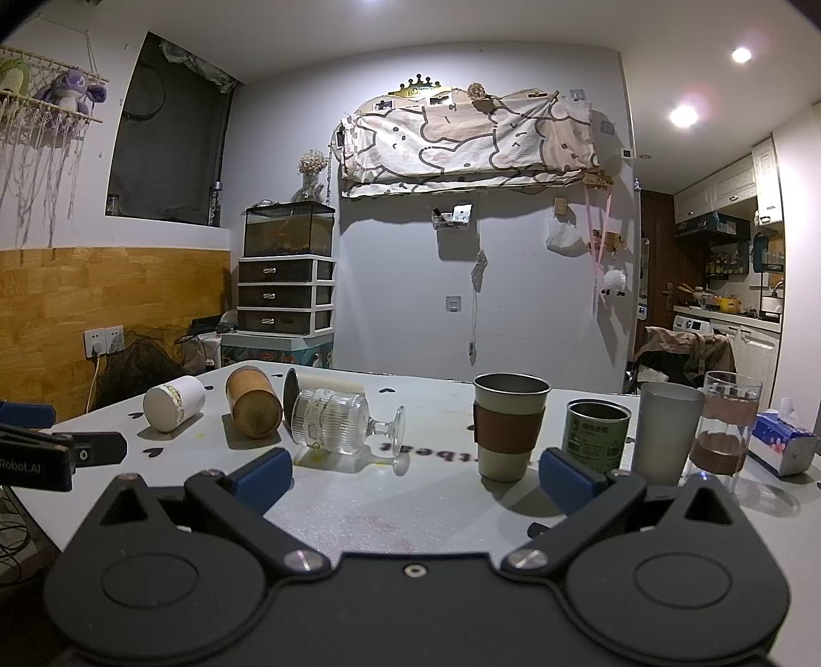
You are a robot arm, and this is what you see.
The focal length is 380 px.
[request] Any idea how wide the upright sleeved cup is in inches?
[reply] 2.8 in.
